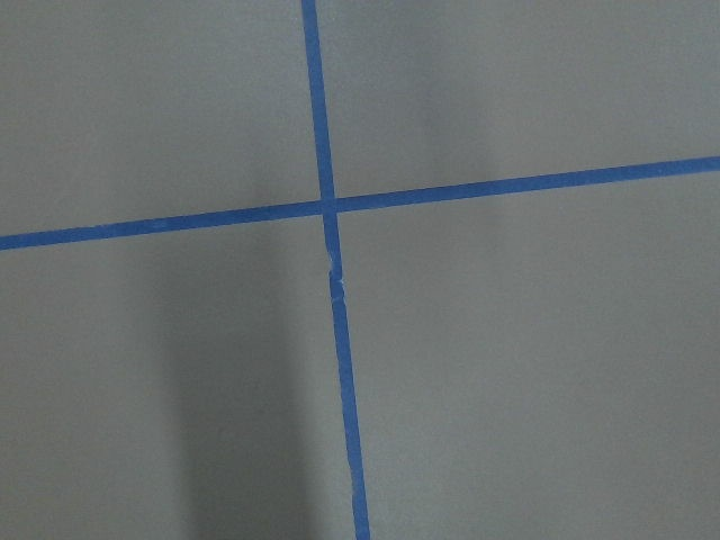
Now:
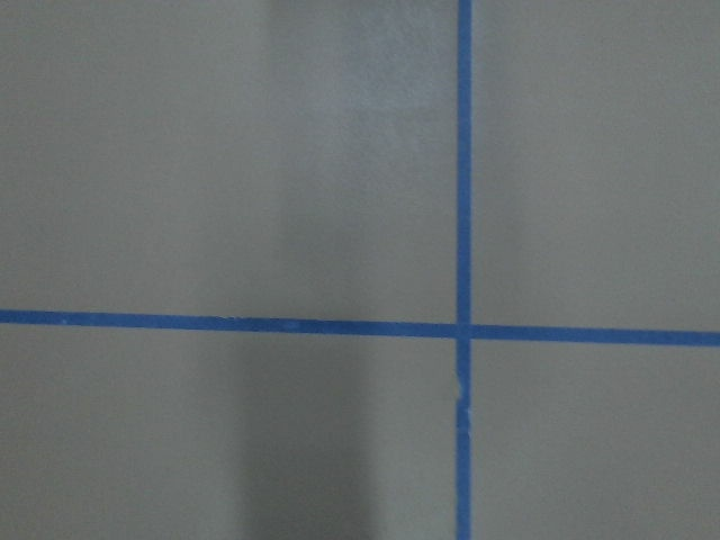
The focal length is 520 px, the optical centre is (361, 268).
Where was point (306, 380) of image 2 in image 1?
[184, 275]
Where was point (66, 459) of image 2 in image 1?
out of view
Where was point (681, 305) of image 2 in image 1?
[531, 152]
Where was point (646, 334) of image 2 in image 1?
[501, 185]
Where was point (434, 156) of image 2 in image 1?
[279, 38]
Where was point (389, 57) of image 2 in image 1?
out of view
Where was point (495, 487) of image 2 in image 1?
[375, 347]
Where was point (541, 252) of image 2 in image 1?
[394, 119]
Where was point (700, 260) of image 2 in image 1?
[546, 106]
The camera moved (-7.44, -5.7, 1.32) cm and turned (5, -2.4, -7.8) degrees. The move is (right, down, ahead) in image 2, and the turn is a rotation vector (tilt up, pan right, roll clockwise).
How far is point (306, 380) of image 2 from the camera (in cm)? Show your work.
In image 1: (184, 275)
Lens distortion: small
Corrected for the turn = (184, 275) rotated by (-5, 2.4, 7.8) degrees = (205, 298)
Parallax in x = 205 - 306 = -101 px
Pixels from centre = 205 - 361 = -156 px
Depth = (focal length * move right - pixels from centre * move ahead) / parallax = (520 * (-7.44) - (-156) * 1.32) / (-101) = (-3868.8 - (-205.92)) / (-101) = -3662.88 / (-101) = 36.3 cm
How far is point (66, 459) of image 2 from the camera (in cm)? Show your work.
In image 1: out of view, so can't triangulate
Depth by eye ~ 36.5 cm
